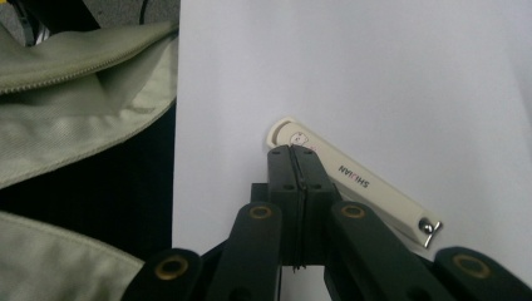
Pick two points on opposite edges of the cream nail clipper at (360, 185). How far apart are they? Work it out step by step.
Real size ≈ 7.5 cm
Opposite edges: (272, 126), (433, 234)
Size in the image = sqrt((433 - 272)^2 + (234 - 126)^2) = 194 px
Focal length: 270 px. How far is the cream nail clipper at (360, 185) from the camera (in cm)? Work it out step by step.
Distance = focal length * real size / size in the image = 270 * 7.5 / 194 = 10.4 cm
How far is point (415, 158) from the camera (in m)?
0.11
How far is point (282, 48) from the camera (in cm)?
12.8
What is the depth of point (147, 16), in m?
0.94
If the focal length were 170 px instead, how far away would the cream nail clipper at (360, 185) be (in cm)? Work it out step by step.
Distance = focal length * real size / size in the image = 170 * 7.5 / 194 = 6.6 cm
